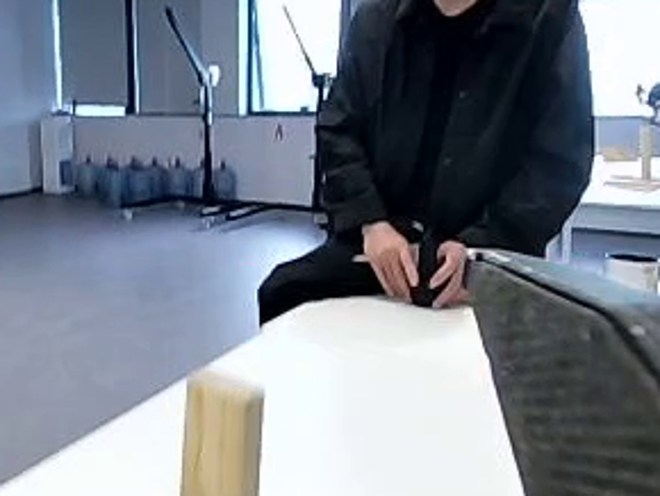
The distance from the camera to the point at (408, 280) is 111.2 centimetres.
Measured from the camera, the point at (526, 224) is 113.7 centimetres away.
Relative to the camera, the point at (413, 112) sits at a depth of 119.8 centimetres.
The distance from the camera to the point at (513, 76) is 113.7 centimetres.
